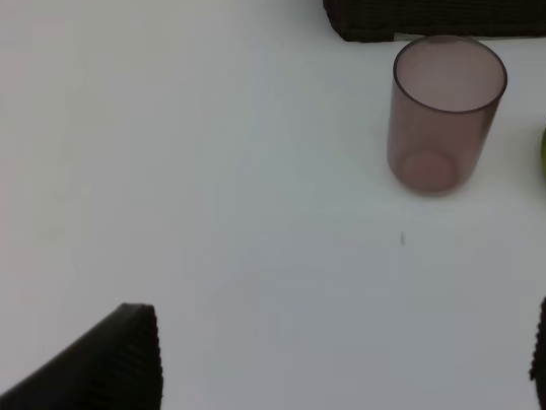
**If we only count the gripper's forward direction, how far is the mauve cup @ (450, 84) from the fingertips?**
28.1cm

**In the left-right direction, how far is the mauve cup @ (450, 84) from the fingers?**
right by 7.5cm

